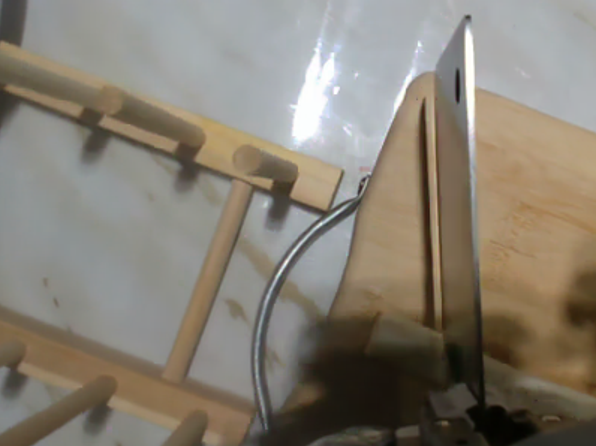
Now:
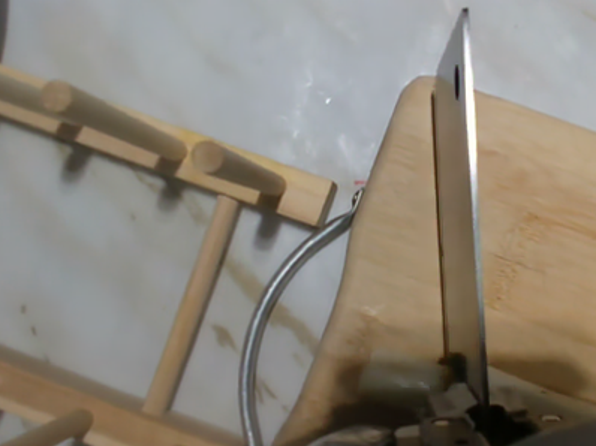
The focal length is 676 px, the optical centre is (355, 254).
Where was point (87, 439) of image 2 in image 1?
[110, 403]
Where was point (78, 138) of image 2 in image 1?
[100, 122]
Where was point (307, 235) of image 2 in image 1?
[316, 218]
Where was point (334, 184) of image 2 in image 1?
[343, 171]
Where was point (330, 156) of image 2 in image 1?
[338, 143]
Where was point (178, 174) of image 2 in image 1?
[197, 159]
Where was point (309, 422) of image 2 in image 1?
[315, 391]
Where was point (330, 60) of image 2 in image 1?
[339, 53]
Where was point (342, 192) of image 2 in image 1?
[348, 177]
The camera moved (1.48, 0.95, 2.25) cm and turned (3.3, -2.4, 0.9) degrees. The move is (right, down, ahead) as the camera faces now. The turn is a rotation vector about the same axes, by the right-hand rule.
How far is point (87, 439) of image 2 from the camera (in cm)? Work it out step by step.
In image 1: (110, 403)
Lens distortion: small
Corrected for the turn = (110, 403) rotated by (-3.3, 2.4, -0.9) degrees = (141, 446)
Disparity in x = 141 − 87 = 54 px
Pixels from centre = 141 − 355 = -214 px
Depth = (focal length × move right − pixels from centre × move ahead) ÷ disparity = (676 × 1.48 − (-214) × 2.25) ÷ 54 = (1000.48 − (-481.5)) ÷ 54 = 1481.98 ÷ 54 = 27.4 cm
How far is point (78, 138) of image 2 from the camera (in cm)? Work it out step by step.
In image 1: (100, 122)
Lens distortion: small
Corrected for the turn = (100, 122) rotated by (-3.3, 2.4, -0.9) degrees = (132, 167)
Disparity in x = 132 − 78 = 54 px
Pixels from centre = 132 − 355 = -223 px
Depth = (focal length × move right − pixels from centre × move ahead) ÷ disparity = (676 × 1.48 − (-223) × 2.25) ÷ 54 = (1000.48 − (-501.75)) ÷ 54 = 1502.23 ÷ 54 = 27.8 cm
